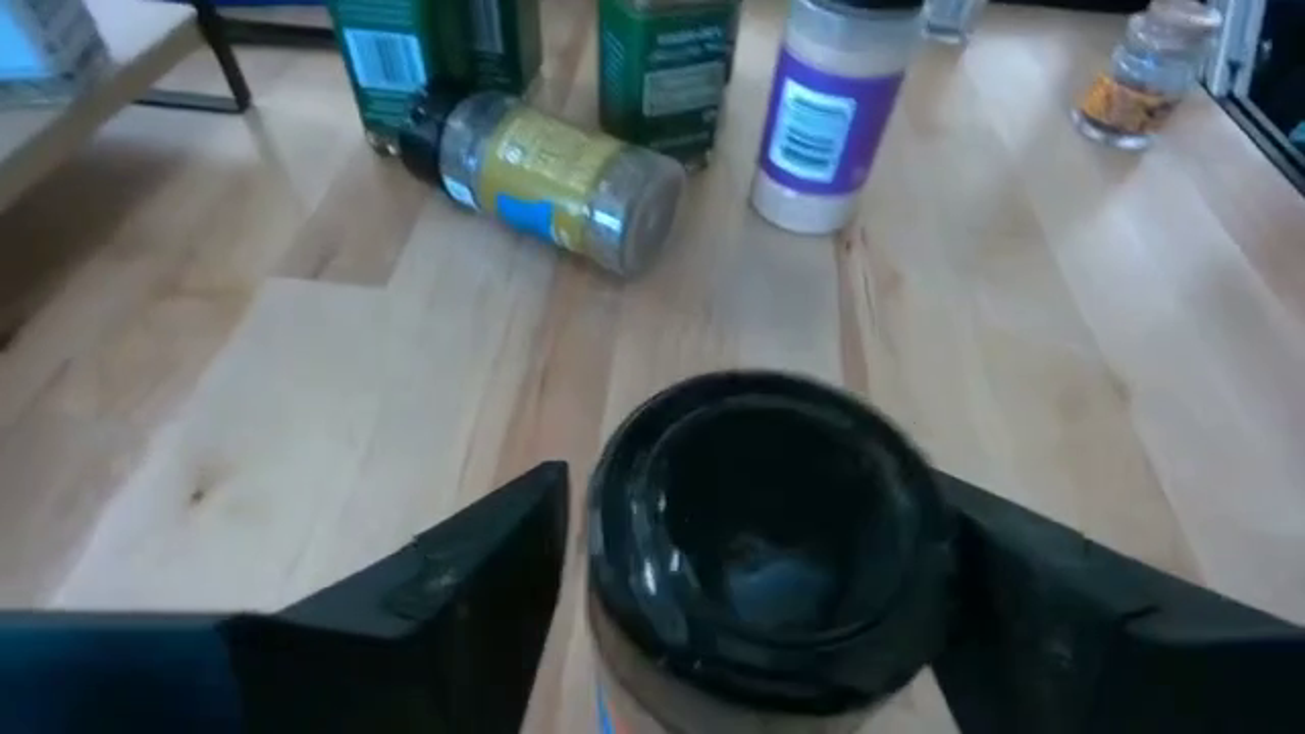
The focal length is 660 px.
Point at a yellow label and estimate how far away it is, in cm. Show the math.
Position in the image: (545, 160)
Edge pixels: (524, 229), (562, 123)
Span in pixels = √((562 - 524)² + (229 - 123)²) = 113 px
Actual span ≈ 4.0 cm
Distance from the camera = focal length × actual span / span in pixels = 660 × 4.0 / 113 = 23.4 cm
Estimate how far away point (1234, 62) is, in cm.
37.6
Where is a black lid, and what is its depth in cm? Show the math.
Position in the image: (771, 520)
Edge pixels: (590, 542), (951, 542)
Span in pixels = 951 - 590 = 361 px
Actual span ≈ 4.1 cm
Distance from the camera = focal length × actual span / span in pixels = 660 × 4.1 / 361 = 7.5 cm
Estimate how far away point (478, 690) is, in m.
0.068
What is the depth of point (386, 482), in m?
0.192
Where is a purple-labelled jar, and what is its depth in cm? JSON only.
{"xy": [849, 37], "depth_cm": 21.6}
